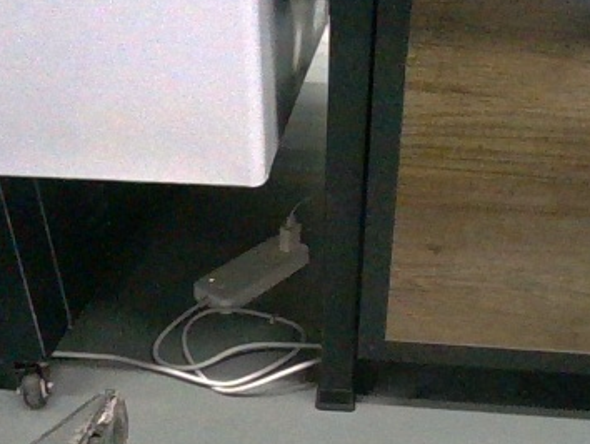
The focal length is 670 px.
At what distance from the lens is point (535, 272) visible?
2.325ft

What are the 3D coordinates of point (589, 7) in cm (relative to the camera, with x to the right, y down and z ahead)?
(25.8, -18.7, 58.4)

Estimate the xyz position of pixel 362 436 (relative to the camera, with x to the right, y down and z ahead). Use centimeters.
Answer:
(8.2, 26.0, 78.6)

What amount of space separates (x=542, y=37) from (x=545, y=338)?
1.116 feet

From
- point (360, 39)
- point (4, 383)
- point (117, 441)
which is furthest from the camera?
point (4, 383)

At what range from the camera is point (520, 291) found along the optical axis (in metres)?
0.723

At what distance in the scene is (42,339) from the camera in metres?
0.857

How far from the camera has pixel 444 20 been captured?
607 millimetres

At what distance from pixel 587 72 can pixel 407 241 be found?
0.239m

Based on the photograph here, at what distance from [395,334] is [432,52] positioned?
12.73 inches

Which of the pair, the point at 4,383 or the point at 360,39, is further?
the point at 4,383

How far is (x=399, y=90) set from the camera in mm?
635

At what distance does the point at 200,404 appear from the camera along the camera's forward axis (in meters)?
0.851

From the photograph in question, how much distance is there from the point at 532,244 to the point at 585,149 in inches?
4.47

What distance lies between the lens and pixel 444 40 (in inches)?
24.19

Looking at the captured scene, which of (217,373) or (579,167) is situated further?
(217,373)

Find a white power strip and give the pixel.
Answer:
[250, 276]

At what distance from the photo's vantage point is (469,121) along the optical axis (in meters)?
0.643
